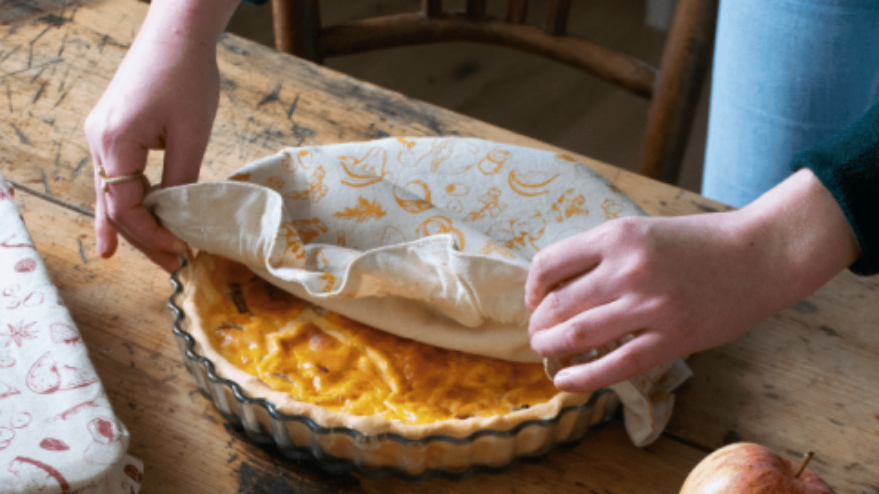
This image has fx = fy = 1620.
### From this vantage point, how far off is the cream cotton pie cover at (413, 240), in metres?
roughly 0.863 m

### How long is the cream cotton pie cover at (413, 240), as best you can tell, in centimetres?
roughly 30.4 cm

